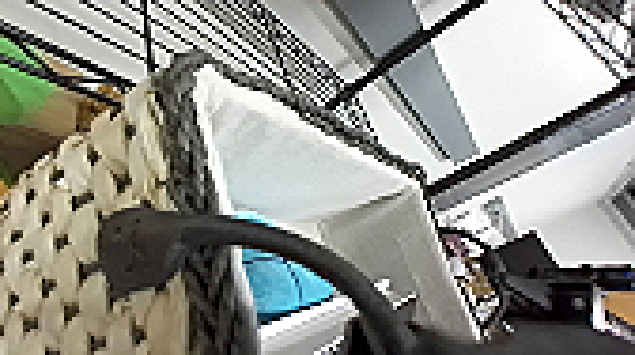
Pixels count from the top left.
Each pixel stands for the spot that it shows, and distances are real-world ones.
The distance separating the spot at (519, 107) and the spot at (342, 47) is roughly 83 centimeters.
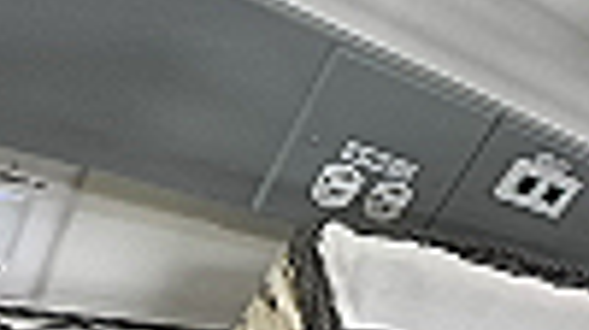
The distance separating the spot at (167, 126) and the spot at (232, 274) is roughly 16 centimeters.
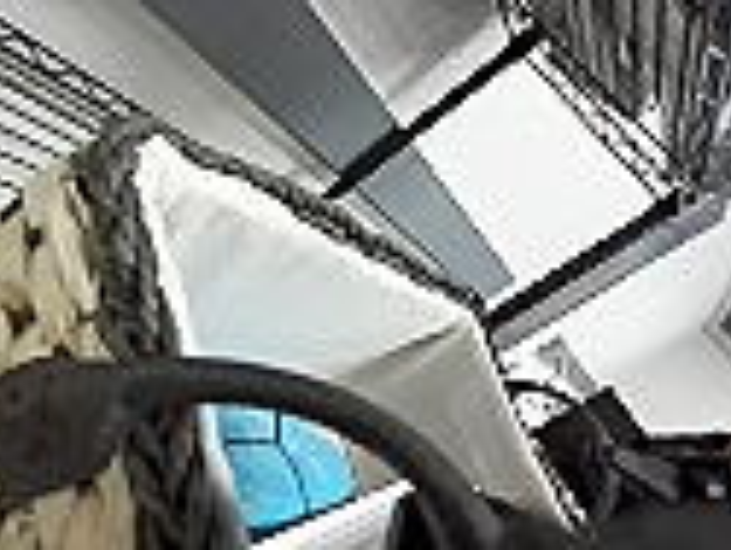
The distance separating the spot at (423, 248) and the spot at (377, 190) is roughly 29 centimeters.
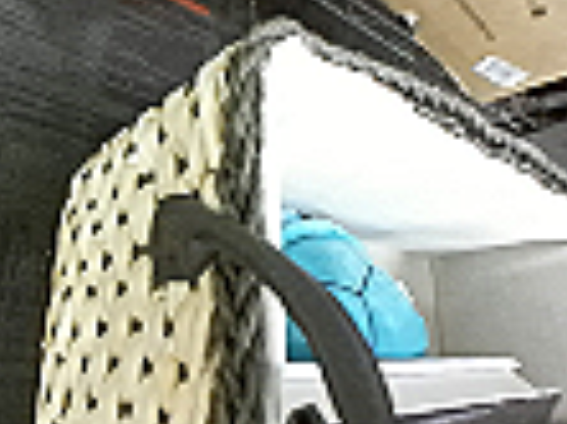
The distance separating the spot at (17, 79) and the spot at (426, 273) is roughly 46 centimeters.
